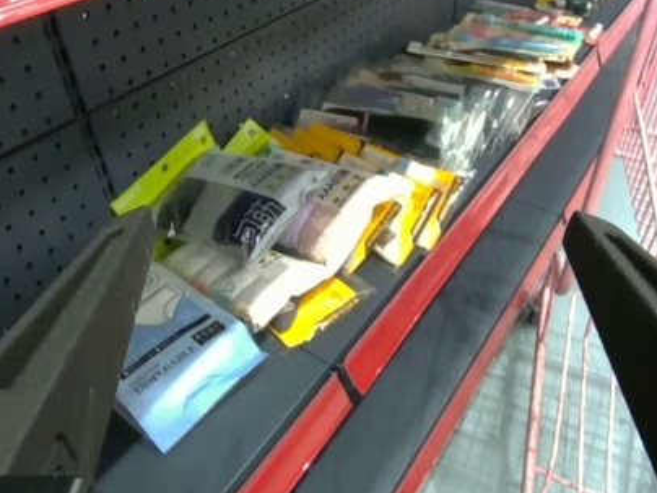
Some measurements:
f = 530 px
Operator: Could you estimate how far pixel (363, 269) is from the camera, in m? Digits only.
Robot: 0.572
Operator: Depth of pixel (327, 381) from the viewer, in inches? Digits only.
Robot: 18.7
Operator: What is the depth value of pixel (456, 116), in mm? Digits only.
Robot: 715
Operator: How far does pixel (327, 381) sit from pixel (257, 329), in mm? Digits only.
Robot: 76
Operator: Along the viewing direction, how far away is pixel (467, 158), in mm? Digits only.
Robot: 680
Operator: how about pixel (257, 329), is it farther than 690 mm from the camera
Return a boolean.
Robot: false
